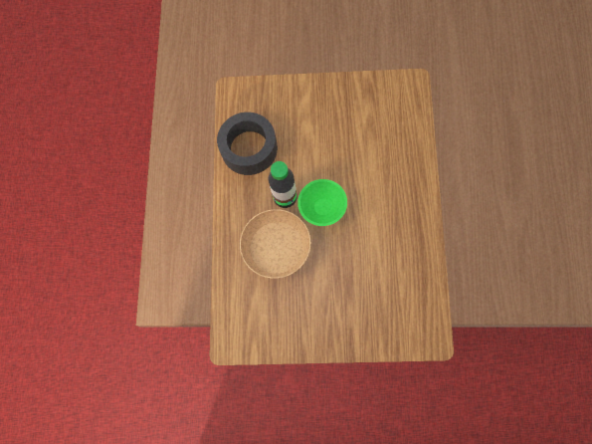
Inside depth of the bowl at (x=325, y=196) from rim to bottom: 2.8 centimetres
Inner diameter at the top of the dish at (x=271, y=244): 12.8 centimetres
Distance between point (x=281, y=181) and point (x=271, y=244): 14.2 centimetres
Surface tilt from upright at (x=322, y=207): 90°
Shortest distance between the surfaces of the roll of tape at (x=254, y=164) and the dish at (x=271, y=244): 9.3 centimetres
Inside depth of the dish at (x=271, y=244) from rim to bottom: 3.1 centimetres
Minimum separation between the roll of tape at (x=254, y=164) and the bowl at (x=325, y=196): 9.0 centimetres
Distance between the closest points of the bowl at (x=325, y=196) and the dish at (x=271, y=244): 0.9 centimetres
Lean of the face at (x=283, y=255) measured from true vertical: 90°
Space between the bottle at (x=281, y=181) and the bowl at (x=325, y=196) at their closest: 0.7 centimetres
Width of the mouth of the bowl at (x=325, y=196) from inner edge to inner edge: 8.4 centimetres
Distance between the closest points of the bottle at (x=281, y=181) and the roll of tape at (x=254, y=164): 4.6 centimetres
